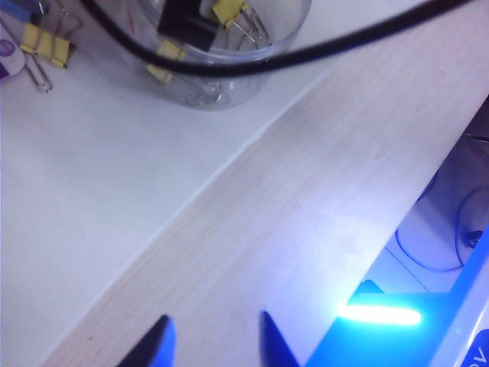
How far should the hand move laterally to line up with the yellow clip at (40,42)? Reply in plain English.
Answer: 11.5 centimeters to the left to line up with the yellow clip at (40,42).
Forward distance along the approach axis, fingertips to the yellow clip at (40,42)? Tell me briefly.
Answer: Approximately 15.1 centimeters.
